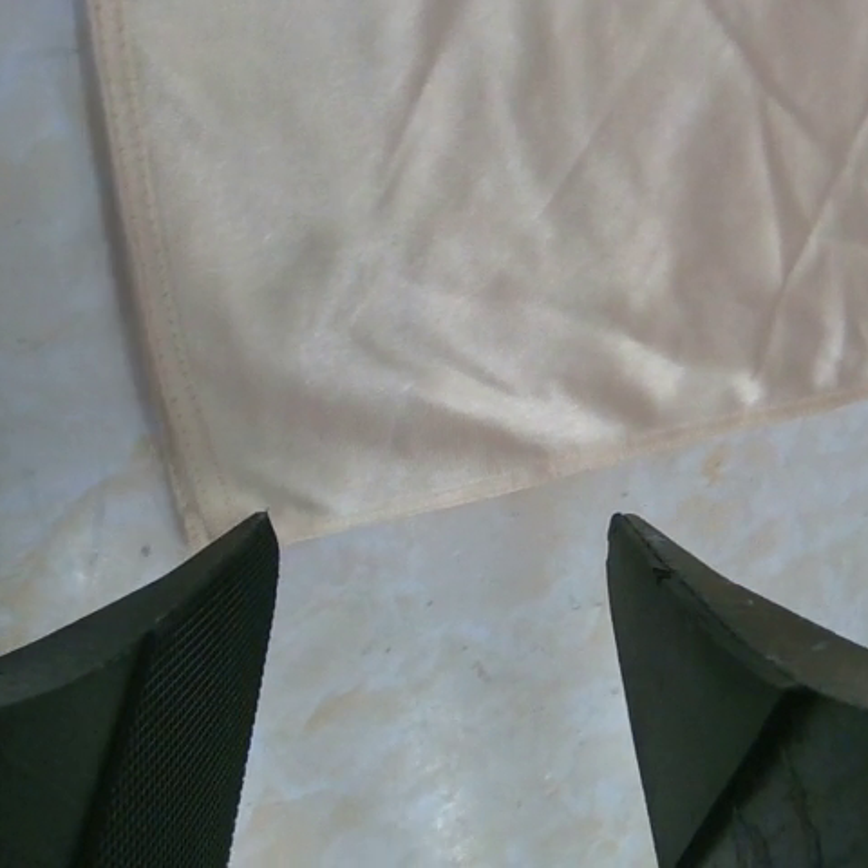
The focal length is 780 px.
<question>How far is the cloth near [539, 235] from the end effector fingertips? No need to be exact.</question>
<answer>4 in</answer>
